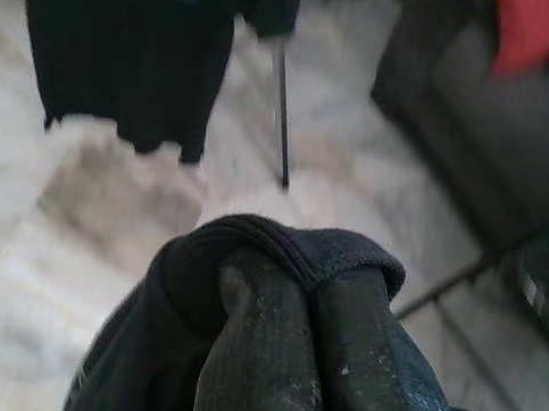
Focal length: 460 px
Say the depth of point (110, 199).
around 36.5 inches
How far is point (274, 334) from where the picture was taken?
around 2.4 inches
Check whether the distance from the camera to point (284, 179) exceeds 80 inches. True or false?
false
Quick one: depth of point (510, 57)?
around 42.2 inches
